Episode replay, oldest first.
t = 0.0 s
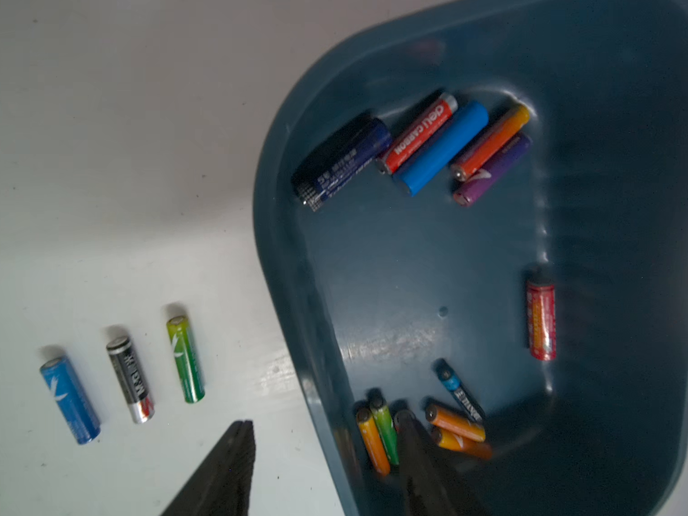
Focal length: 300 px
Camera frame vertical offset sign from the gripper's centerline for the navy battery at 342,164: up
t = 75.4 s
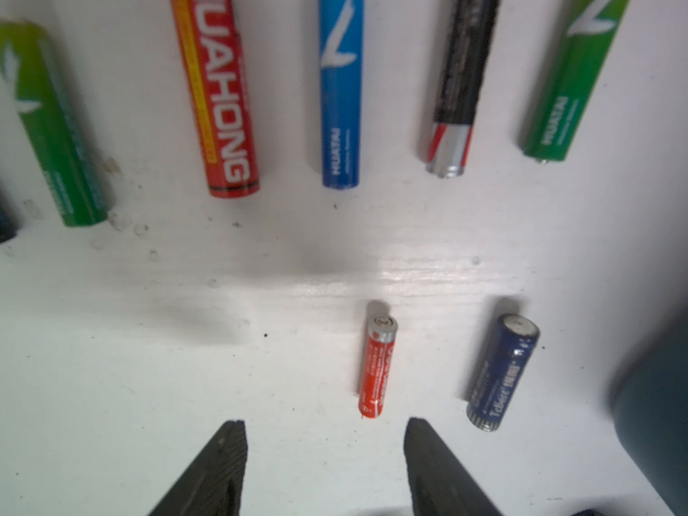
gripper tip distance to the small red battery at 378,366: 2.8 cm
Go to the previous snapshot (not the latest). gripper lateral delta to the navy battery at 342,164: right by 0.5 cm
